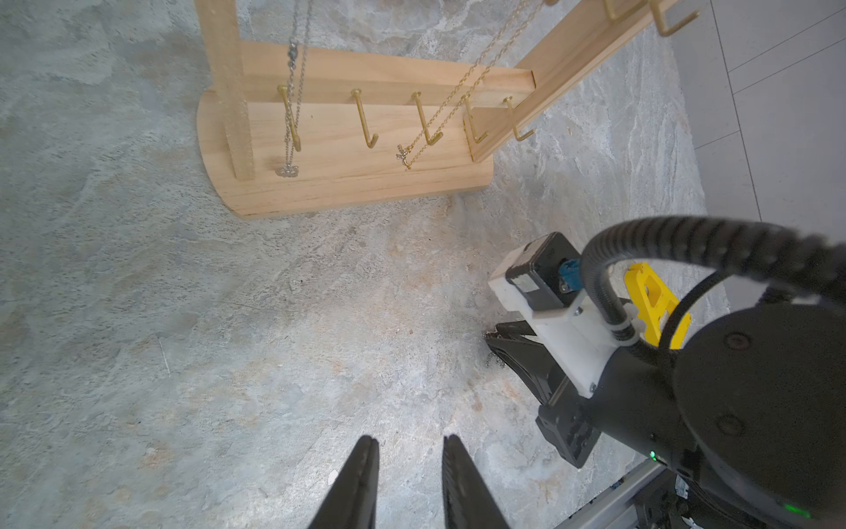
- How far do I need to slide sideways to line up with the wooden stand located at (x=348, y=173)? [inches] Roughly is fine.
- Left: 2 inches.
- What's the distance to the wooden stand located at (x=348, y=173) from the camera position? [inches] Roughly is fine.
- 9 inches.
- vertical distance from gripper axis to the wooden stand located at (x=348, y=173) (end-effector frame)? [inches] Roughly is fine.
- Up: 2 inches.
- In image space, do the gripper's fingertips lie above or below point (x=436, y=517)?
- Above.
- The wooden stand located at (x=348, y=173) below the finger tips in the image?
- No.
